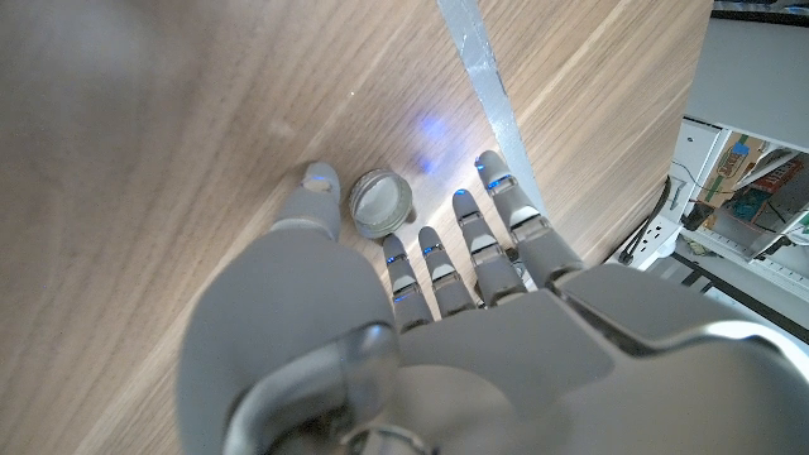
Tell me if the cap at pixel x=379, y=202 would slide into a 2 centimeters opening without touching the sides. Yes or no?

No.

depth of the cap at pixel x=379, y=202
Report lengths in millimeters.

179

